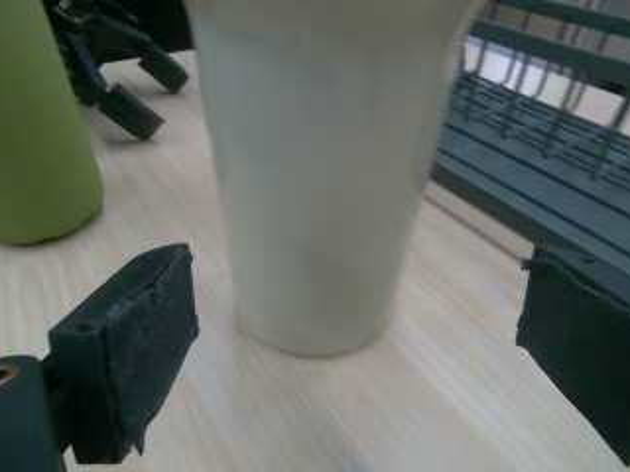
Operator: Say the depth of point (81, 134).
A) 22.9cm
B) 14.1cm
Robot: A)
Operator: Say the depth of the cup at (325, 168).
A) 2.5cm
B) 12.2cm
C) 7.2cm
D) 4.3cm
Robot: B)
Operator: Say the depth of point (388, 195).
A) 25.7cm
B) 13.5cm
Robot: B)
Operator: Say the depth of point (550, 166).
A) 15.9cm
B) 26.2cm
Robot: B)
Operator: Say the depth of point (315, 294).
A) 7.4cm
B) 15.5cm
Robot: B)
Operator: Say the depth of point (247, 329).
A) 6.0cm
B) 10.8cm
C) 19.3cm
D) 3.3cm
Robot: C)
